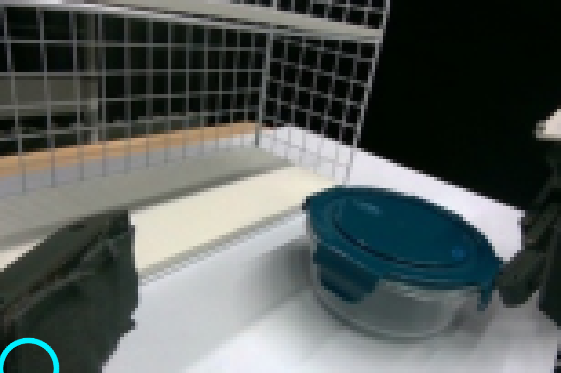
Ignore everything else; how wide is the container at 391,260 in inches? 5
